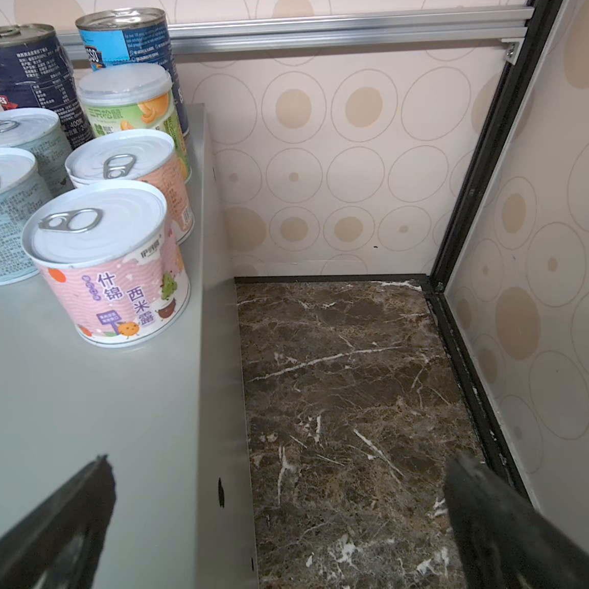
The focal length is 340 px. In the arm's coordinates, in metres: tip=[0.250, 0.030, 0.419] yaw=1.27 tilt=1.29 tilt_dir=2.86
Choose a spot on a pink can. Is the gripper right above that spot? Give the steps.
Pink can: at (110, 262)
Spot straight below the gripper: (286, 538)
Gap right in the image ~ -0.083 m
Gap up in the image ~ 0.096 m
Image right, in the arm's axes = (cos(yaw), sin(yaw)) = (cos(1.27), sin(1.27)) = (0.296, 0.955)
Image up, in the arm's axes = (-sin(yaw), cos(yaw)) = (-0.955, 0.296)
Move = gap right * image right + gap up * image up = -0.083 * (0.296, 0.955) + 0.096 * (-0.955, 0.296) = (-0.116, -0.051) m
Goal = tip + move = (0.250, 0.030) + (-0.116, -0.051) = (0.134, -0.021) m
Distance to move = sqrt((-0.116)**2 + (-0.051)**2) = 0.127 m
Lined up (within 0.02 m)? 0.127 >= 0.02, so no
